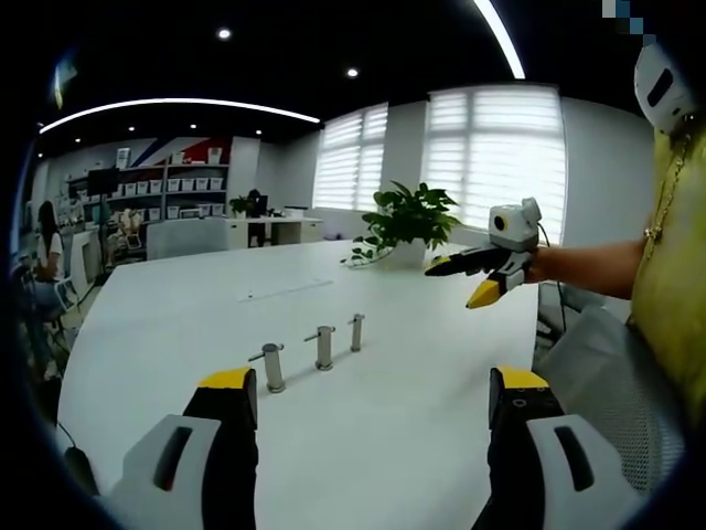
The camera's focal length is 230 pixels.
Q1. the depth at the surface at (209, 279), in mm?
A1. roughly 583 mm

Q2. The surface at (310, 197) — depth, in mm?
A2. roughly 4356 mm

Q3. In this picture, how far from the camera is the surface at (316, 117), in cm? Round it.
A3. roughly 362 cm

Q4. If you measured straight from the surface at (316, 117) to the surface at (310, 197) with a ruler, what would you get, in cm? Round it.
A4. roughly 160 cm

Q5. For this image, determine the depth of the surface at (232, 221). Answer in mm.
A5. roughly 2505 mm

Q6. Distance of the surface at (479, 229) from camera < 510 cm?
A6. yes

